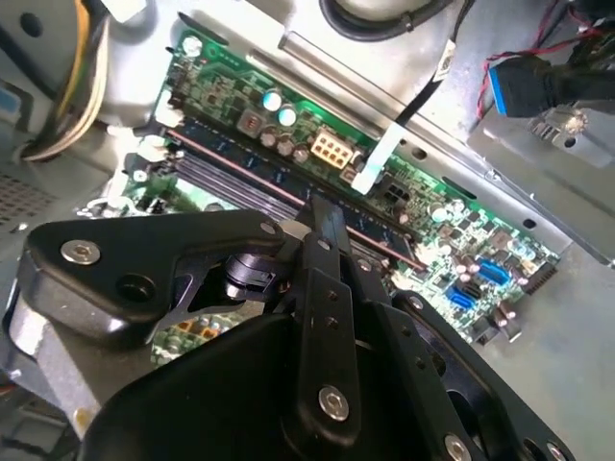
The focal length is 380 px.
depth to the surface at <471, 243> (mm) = 222
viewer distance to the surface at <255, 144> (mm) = 186
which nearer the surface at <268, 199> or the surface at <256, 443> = surface at <256, 443>
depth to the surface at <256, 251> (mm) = 105
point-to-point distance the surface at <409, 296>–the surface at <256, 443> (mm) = 74
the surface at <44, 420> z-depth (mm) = 224
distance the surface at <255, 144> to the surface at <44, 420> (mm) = 206
